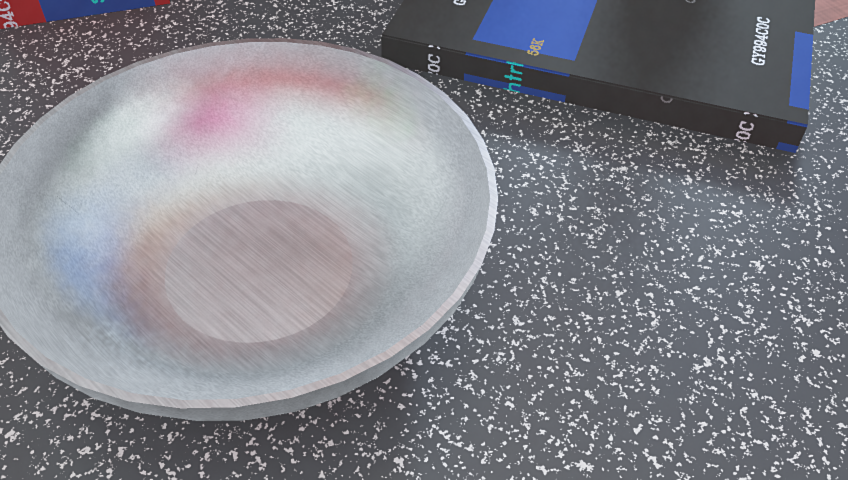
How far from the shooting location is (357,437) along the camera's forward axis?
1.030 ft

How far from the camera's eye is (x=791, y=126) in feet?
1.351

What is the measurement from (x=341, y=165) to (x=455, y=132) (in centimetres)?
6.2

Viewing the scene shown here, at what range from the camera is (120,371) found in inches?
12.23

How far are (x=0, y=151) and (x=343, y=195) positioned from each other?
173 mm

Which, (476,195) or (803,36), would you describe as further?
(803,36)

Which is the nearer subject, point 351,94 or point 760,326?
point 760,326

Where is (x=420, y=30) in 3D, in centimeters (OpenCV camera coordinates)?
(-0.2, -11.3, 45.7)

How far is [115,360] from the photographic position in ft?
1.037

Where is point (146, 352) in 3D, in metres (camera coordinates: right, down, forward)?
(-0.107, 0.043, 0.327)

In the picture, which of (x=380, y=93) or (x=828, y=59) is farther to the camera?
(x=828, y=59)

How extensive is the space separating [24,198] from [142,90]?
0.074 meters

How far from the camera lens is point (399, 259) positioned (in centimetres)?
36.1

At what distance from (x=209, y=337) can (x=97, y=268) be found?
0.058m

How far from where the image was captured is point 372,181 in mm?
389

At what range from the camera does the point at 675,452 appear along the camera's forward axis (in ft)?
1.022

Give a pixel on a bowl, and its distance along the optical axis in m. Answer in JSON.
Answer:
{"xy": [241, 227], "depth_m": 0.378}

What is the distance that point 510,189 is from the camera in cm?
40.2
